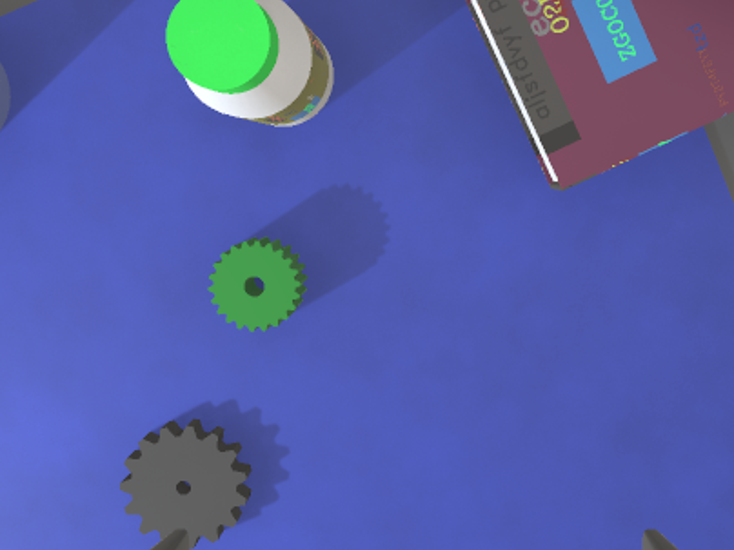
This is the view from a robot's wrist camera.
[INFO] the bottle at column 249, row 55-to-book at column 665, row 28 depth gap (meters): 0.048
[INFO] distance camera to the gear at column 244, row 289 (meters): 0.311
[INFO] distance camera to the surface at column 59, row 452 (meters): 0.347
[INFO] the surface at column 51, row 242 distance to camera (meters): 0.334
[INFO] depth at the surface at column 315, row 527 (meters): 0.342
